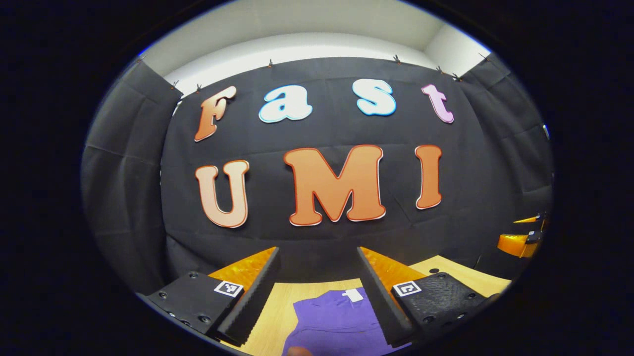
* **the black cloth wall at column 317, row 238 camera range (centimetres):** 60.4
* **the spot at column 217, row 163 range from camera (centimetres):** 61.5
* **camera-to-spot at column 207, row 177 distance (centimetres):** 61.5
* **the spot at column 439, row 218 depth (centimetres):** 57.4
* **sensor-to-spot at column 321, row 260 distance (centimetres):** 61.6
